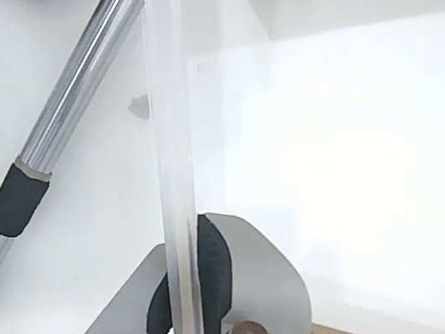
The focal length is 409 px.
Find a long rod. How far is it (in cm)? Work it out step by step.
Pixel: (45, 152)
Edges: (7, 171), (46, 191)
Apparent size = sqrt((46 - 7)^2 + (191 - 171)^2) = 44 px
Real size: about 2.0 cm
Distance = focal length * real size / apparent size = 409 * 2.0 / 44 = 18.6 cm
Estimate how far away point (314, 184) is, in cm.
22.0
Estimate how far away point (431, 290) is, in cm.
23.9
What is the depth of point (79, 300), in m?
0.235
